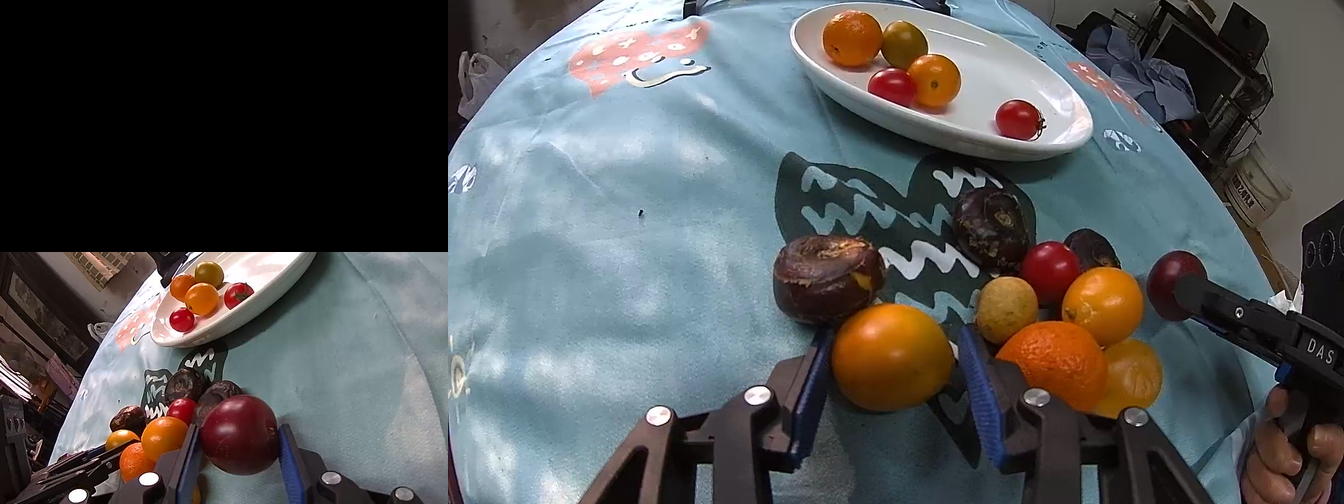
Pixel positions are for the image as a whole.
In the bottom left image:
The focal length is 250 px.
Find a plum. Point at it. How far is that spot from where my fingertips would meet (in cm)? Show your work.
Where the fingertips would meet: pixel (243, 437), depth ≈ 12.9 cm
Plum: pixel (240, 434), depth ≈ 11.0 cm
Forward = object depth − fingertip depth = 11.0 − 12.9 = -1.9 cm
Right of the fingertips ≈ -0.1 cm
Down from the fingertips ≈ -0.7 cm
Distance = √(forward² + right² + down²) = √((-1.9)² + (-0.1)² + (-0.7)²) = 2.0 cm
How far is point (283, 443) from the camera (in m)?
0.108
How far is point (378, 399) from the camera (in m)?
0.115
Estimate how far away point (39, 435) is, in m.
2.704
